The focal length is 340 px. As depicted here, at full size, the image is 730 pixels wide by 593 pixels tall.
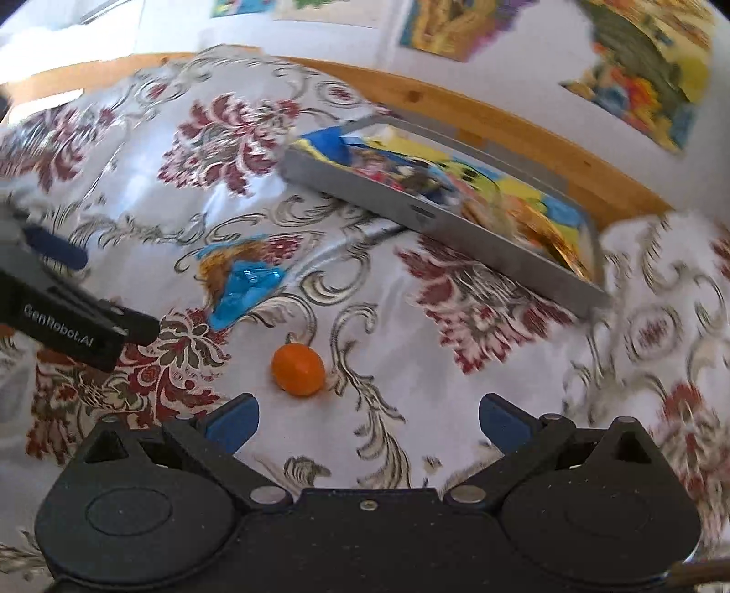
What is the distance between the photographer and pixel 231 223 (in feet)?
1.062

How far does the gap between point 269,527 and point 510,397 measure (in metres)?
0.217

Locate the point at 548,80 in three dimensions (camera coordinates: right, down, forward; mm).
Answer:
(288, -376, 395)

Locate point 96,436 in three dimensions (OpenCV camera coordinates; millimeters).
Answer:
(-71, 32, 63)

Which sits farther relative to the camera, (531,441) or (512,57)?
(512,57)

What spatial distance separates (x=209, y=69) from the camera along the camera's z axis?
0.354 meters

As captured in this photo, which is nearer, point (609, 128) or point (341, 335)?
point (341, 335)

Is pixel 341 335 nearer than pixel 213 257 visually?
Yes

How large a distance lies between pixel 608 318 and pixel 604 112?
38.7 cm

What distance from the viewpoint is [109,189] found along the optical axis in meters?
0.246

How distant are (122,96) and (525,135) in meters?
0.585

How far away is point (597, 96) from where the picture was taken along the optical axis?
0.368 m

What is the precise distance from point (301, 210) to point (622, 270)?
35.1 centimetres

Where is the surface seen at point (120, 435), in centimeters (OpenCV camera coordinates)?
(-6.4, 3.1, 6.6)

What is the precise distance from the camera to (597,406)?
22.0cm

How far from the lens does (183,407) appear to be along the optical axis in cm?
18.7

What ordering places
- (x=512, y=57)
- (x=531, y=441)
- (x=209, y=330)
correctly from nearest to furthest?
(x=531, y=441) → (x=209, y=330) → (x=512, y=57)

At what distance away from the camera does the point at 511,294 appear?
0.884ft

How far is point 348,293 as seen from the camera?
0.262 m

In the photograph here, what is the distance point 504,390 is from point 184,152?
40.0 centimetres

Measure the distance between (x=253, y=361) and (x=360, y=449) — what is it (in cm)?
9.9

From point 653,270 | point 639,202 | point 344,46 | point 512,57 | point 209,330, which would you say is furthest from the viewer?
point 344,46

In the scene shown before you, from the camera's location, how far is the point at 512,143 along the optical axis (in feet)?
1.398
